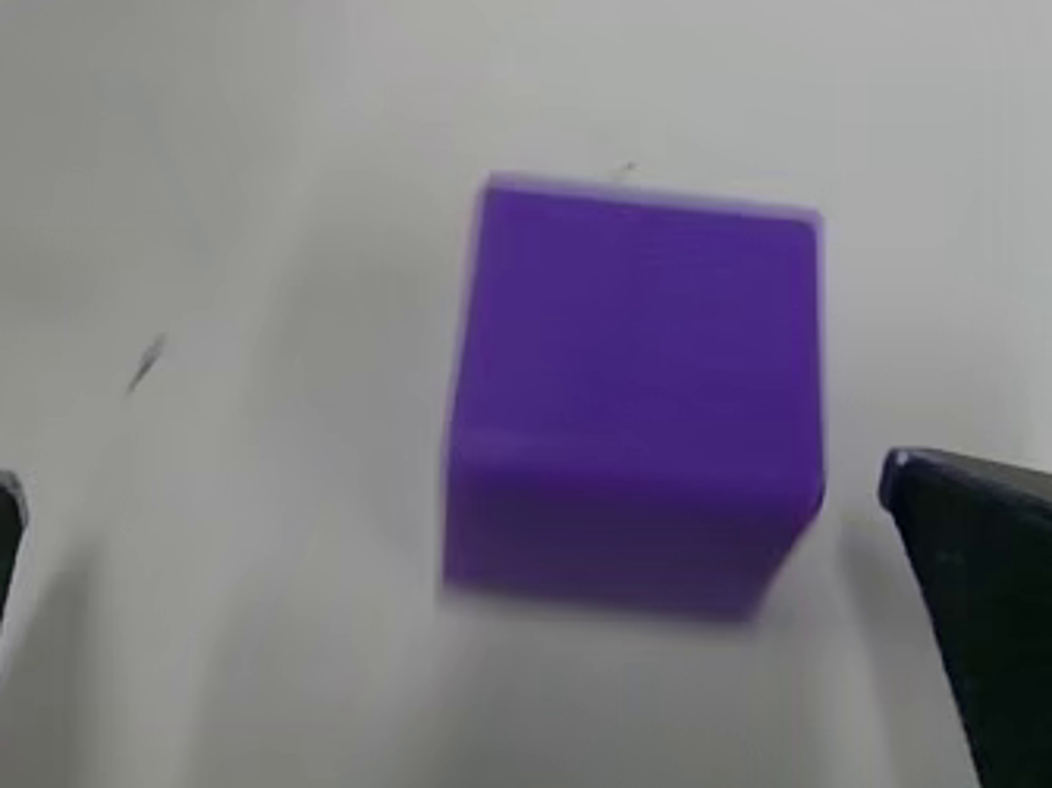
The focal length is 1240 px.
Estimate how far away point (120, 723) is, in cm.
11.0
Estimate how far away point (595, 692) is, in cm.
10.8
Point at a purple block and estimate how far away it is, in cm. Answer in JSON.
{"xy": [635, 394], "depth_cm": 9.3}
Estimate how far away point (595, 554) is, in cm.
10.1
